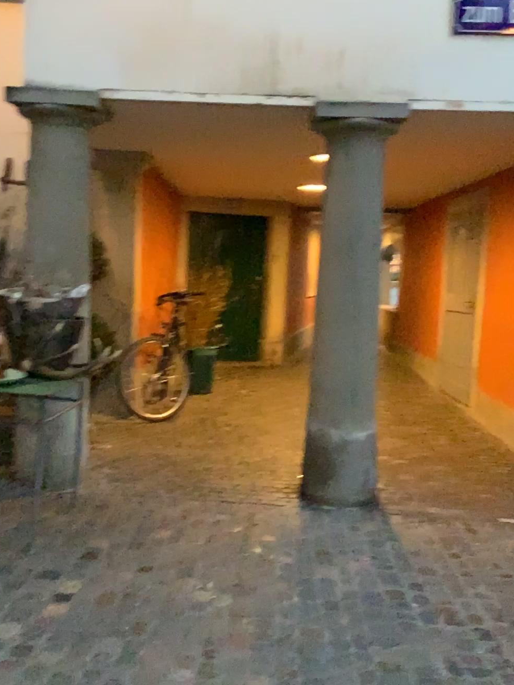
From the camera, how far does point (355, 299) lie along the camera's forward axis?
183 inches

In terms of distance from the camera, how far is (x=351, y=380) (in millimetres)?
4741

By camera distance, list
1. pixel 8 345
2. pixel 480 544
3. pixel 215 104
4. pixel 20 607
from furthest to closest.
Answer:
pixel 215 104, pixel 480 544, pixel 8 345, pixel 20 607

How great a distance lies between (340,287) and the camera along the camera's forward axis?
15.2 feet

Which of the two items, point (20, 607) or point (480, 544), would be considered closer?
point (20, 607)

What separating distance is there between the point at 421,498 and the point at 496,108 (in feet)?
7.45

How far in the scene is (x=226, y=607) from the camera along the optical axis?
3.23 metres

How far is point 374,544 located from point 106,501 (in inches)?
58.6

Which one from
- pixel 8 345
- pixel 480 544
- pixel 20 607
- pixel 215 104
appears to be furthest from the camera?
pixel 215 104

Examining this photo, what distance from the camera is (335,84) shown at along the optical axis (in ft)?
14.8

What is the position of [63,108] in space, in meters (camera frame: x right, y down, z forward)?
(-1.10, -1.33, 4.68)

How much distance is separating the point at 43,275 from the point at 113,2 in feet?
5.05

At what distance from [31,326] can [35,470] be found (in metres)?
1.12

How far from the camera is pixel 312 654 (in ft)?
9.48

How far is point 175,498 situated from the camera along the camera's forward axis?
4734mm

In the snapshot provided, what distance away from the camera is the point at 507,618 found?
3.30m

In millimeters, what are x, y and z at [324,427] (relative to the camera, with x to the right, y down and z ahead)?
(385, 488, 4738)

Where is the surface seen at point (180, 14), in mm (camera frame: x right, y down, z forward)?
(-418, -1785, 4489)

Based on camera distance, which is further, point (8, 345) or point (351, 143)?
point (351, 143)

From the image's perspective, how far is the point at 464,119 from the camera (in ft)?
15.3

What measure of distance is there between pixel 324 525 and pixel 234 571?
34.2 inches

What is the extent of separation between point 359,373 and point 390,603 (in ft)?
5.49
